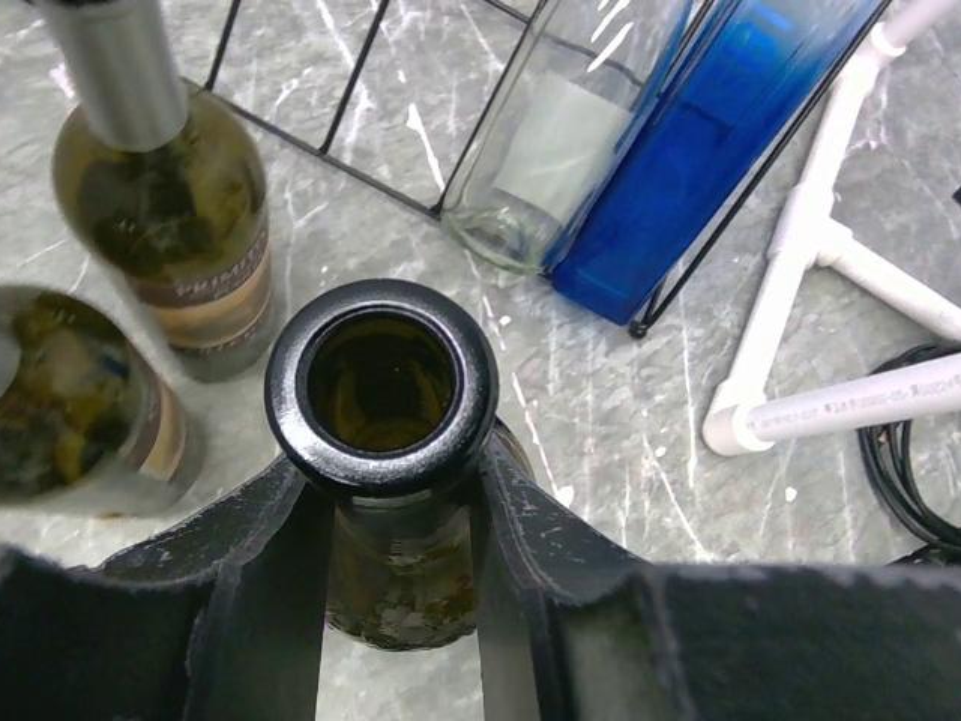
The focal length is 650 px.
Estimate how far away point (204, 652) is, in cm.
6.1
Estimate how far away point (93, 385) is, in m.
0.201
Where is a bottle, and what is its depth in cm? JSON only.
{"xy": [156, 161], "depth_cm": 20.3}
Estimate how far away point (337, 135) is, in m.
0.460
